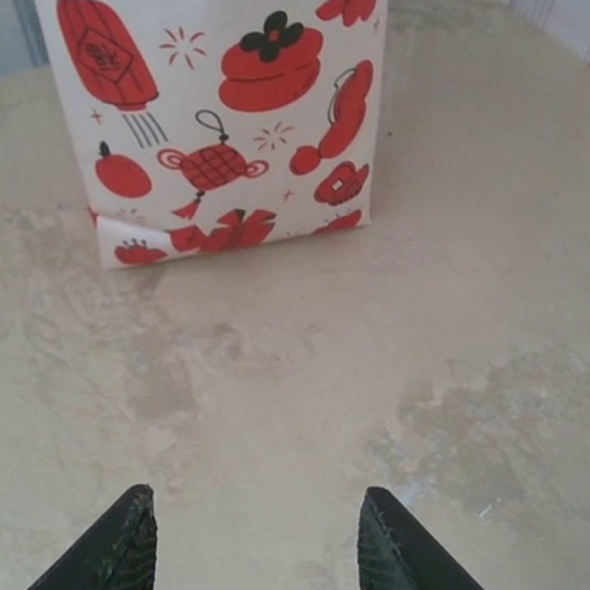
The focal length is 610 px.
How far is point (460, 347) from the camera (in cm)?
40.5
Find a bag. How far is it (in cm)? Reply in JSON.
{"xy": [218, 65], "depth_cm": 28.9}
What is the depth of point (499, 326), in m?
0.414
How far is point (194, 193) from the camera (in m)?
0.368
